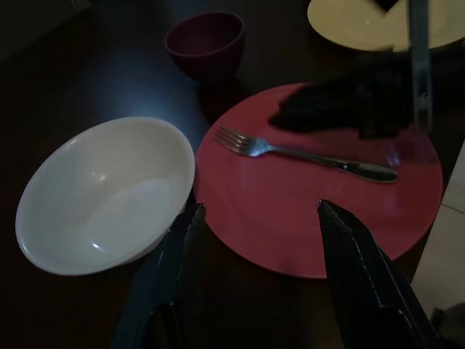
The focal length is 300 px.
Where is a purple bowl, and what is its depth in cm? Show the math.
Pixel: (204, 43)
Edge pixels: (166, 47), (243, 47)
Span in the image = 243 − 166 = 77 px
True span ≈ 9.2 cm
Distance from the camera = focal length × true span / span in the image = 300 × 9.2 / 77 = 35.8 cm
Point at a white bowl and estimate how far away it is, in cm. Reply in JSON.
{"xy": [102, 200], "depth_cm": 28.5}
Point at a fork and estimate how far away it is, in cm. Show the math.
Pixel: (244, 145)
Edge pixels: (214, 136), (395, 180)
Span in the image = √((395 − 214)² + (180 − 136)²) = 186 px
True span ≈ 17.0 cm
Distance from the camera = focal length × true span / span in the image = 300 × 17.0 / 186 = 27.4 cm
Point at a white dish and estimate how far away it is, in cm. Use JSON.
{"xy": [356, 25], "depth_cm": 39.7}
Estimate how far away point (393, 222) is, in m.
0.225
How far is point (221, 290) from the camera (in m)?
0.225
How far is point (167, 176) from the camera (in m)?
0.274
